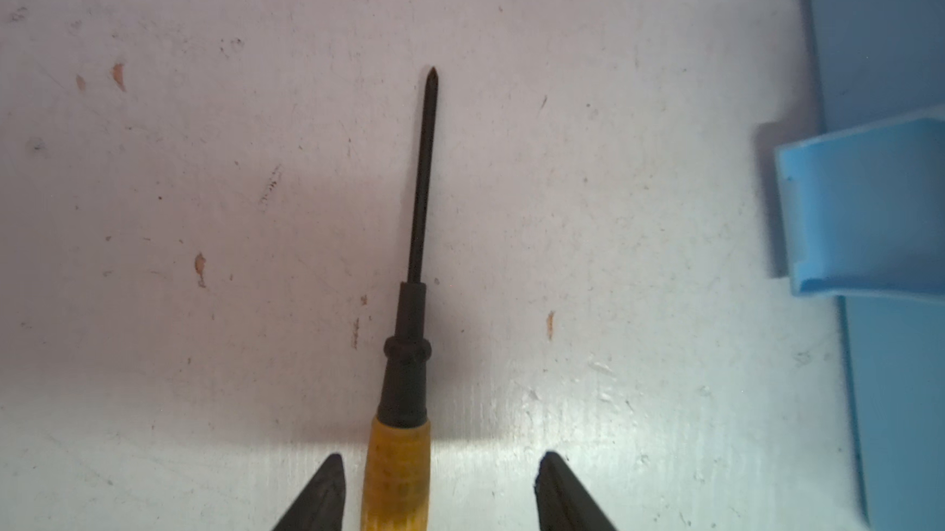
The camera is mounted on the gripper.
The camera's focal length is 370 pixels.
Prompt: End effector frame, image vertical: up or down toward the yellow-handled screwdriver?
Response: Down

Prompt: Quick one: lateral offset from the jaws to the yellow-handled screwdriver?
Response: Left 0.5 inches

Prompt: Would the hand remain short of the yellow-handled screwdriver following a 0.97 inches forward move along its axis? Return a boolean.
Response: False

